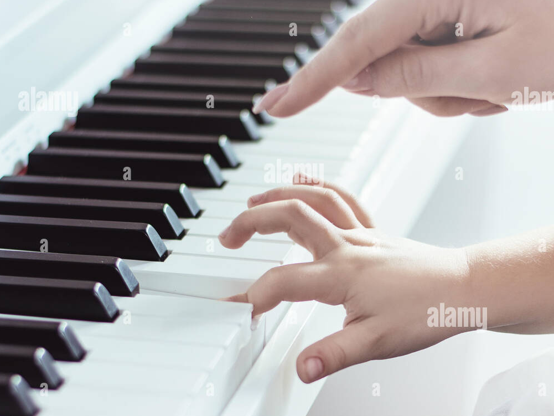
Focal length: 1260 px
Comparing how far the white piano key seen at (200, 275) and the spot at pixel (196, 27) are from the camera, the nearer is the white piano key seen at (200, 275).
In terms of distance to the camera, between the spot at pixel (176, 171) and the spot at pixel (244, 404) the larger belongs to the spot at pixel (176, 171).
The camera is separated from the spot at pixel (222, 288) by 17.2 in.
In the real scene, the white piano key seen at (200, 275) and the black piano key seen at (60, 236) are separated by 2.1 in, point to point.
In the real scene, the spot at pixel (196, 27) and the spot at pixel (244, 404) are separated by 10.3 in, point to point.
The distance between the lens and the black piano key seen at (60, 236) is 17.7 in.
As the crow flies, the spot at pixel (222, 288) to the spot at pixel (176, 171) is 3.1 in.
